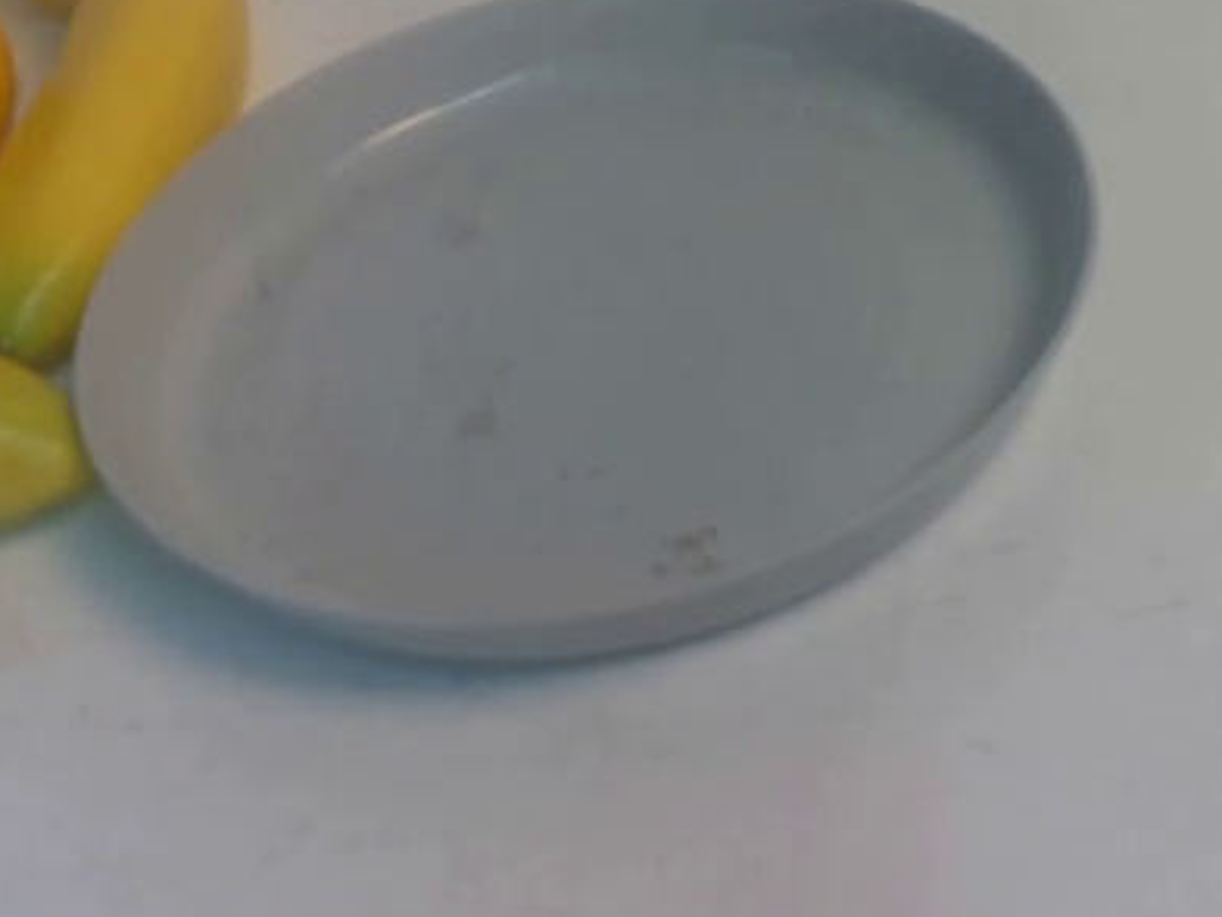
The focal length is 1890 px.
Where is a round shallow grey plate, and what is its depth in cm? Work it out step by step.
Pixel: (600, 310)
Edge pixels: (87, 444), (1088, 194)
Size in the image = √((1088 − 87)² + (444 − 194)²) = 1032 px
True size ≈ 18.8 cm
Depth = focal length × true size ÷ size in the image = 1890 × 18.8 ÷ 1032 = 34.4 cm
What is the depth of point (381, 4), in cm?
46.9
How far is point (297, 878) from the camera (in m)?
0.276
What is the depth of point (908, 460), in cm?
32.3
